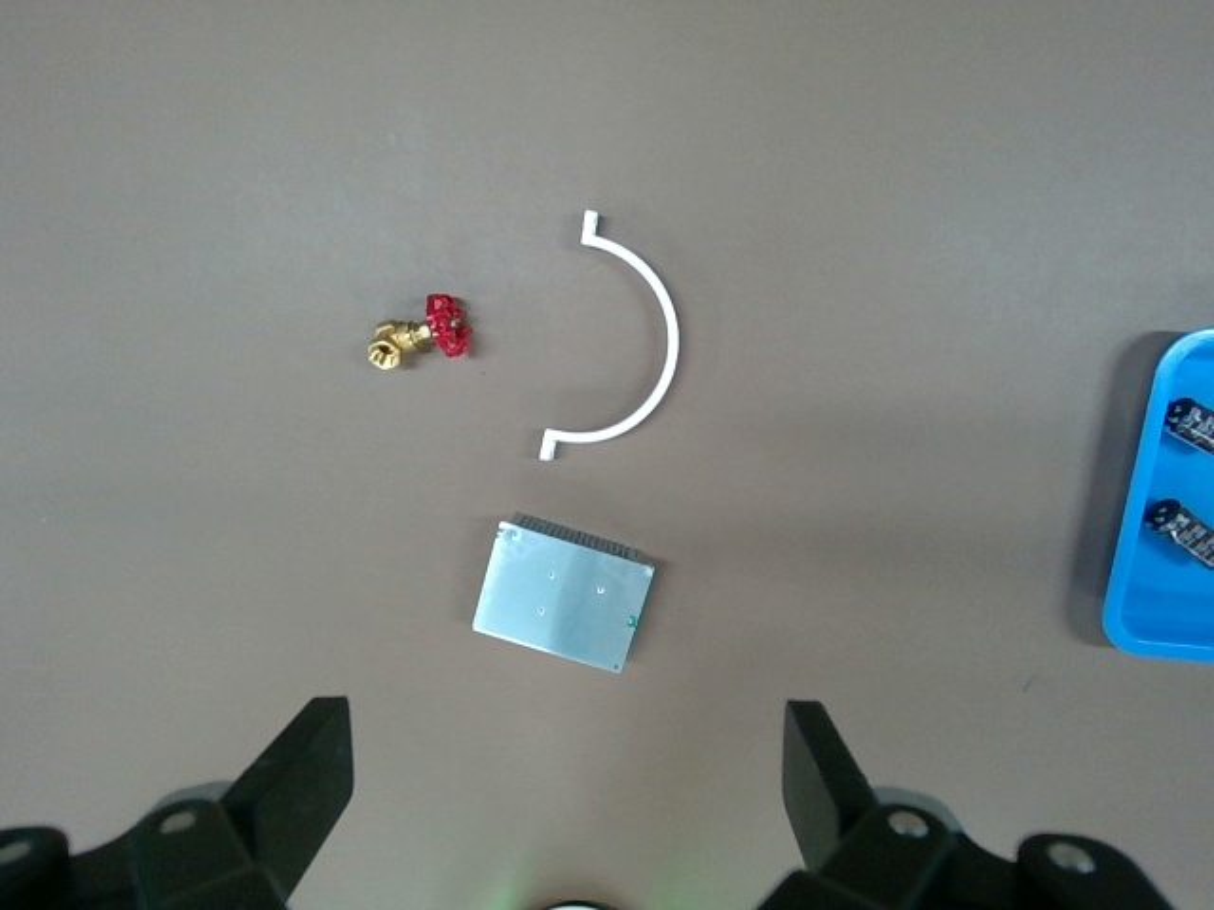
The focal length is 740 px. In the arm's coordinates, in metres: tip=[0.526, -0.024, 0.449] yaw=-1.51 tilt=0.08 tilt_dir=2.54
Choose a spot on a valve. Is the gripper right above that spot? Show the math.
Valve: at (444, 327)
Where the gripper would land: (629, 452)
Gap right in the picture ~ -0.137 m
Gap up in the picture ~ 0.105 m
Picture right, in the arm's axes = (cos(yaw), sin(yaw)) = (cos(-1.51), sin(-1.51)) = (0.061, -0.998)
Picture up, in the arm's axes = (-sin(yaw), cos(yaw)) = (0.998, 0.061)
Move = gap right * picture right + gap up * picture up = -0.137 * (0.061, -0.998) + 0.105 * (0.998, 0.061) = (0.096, 0.143) m
New position = tip + move = (0.526, -0.024) + (0.096, 0.143) = (0.622, 0.119) m
Length of the move = sqrt(0.096**2 + 0.143**2) = 0.172 m
Lined up (within 0.02 m)? 0.172 >= 0.02, so no
